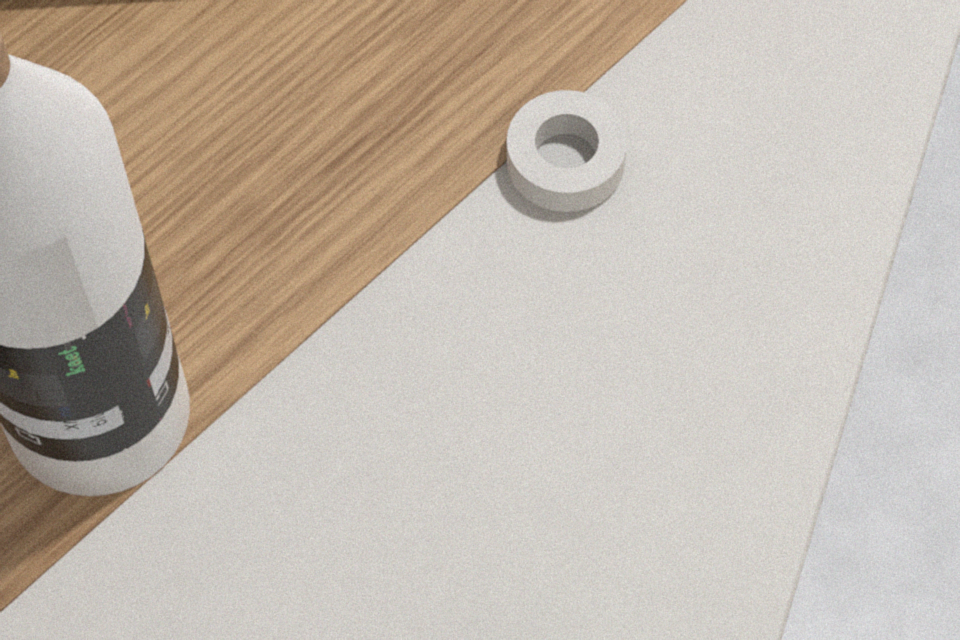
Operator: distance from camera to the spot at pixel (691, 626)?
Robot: roughly 1045 mm
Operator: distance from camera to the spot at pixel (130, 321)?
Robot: roughly 961 mm
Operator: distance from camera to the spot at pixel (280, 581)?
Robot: roughly 1057 mm
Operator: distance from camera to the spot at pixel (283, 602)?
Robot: roughly 1052 mm
